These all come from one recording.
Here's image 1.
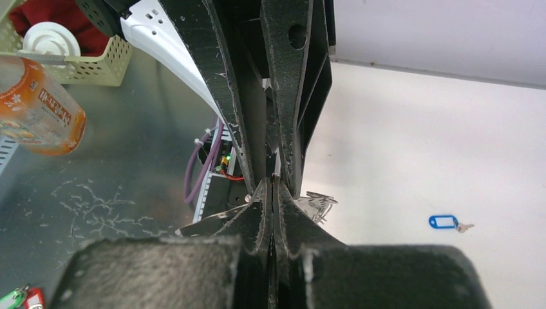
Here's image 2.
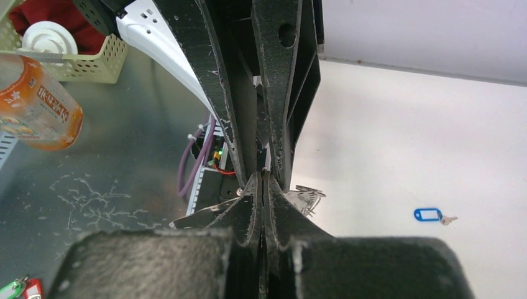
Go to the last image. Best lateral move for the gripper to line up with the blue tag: right.
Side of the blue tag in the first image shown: right.
